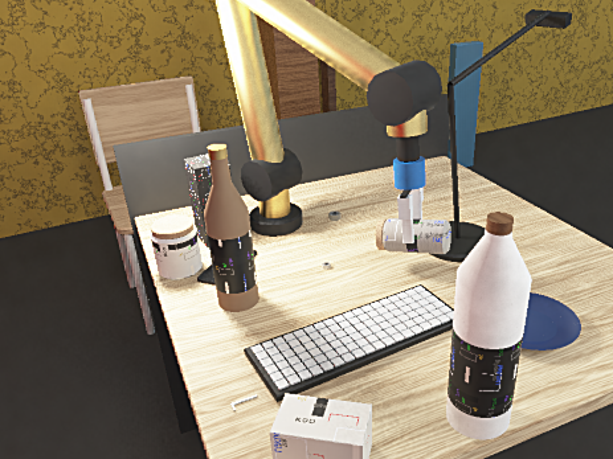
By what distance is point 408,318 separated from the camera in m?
0.970

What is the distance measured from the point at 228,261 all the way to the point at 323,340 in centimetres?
21.7

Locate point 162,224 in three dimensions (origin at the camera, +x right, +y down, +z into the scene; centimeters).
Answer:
(-28.2, -1.0, 115.0)

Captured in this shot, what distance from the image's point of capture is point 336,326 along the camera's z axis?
96.4 centimetres

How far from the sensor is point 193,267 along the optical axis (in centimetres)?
116.3

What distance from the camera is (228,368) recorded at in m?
0.914

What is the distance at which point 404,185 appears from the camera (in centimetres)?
104.0

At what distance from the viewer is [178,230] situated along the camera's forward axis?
44.08 inches

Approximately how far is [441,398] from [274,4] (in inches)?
29.44

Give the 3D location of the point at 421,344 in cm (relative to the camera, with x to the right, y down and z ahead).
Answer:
(19.0, 19.1, 93.1)

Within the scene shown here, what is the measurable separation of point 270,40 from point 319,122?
3.008 ft

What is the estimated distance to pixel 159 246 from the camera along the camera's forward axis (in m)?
1.128

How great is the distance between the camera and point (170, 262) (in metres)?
1.139

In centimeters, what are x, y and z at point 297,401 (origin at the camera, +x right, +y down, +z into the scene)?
(-1.2, 22.3, 73.7)

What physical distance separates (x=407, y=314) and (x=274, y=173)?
1.453ft

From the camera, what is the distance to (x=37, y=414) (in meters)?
1.894
